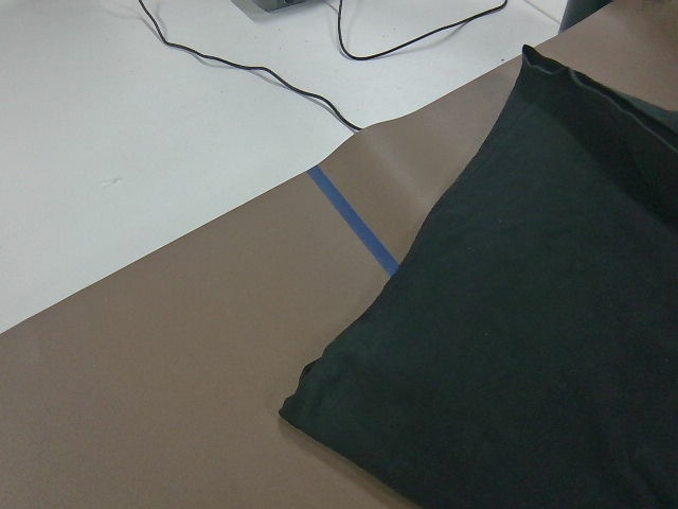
From where this photo was taken, how far away is the spot at x=19, y=349? Answer in a sentence.
As far as I can tell, the spot at x=19, y=349 is 33.4 centimetres from the camera.
distance from camera to the spot at x=192, y=277? Answer in a sentence.
The camera's distance to the spot at x=192, y=277 comes out to 35.1 centimetres.
From this vantage point, how far off is the spot at x=464, y=270? Answer in a sentence.
The distance from the camera to the spot at x=464, y=270 is 33.0 centimetres.
Distance to the spot at x=327, y=172 exceeds distance to the spot at x=306, y=319 by how much? Answer in a sentence.
The front-to-back separation from the spot at x=306, y=319 back to the spot at x=327, y=172 is 5.8 centimetres.
What's the depth of the spot at x=168, y=340 in this frame? Answer in a sentence.
As far as I can tell, the spot at x=168, y=340 is 32.9 centimetres from the camera.
The spot at x=277, y=378 — depth? Answer in a sentence.
The spot at x=277, y=378 is at a depth of 31.0 centimetres.
Distance from the spot at x=327, y=172 to the spot at x=464, y=270? Answer in a sentence.
The estimated distance from the spot at x=327, y=172 to the spot at x=464, y=270 is 13.2 centimetres.
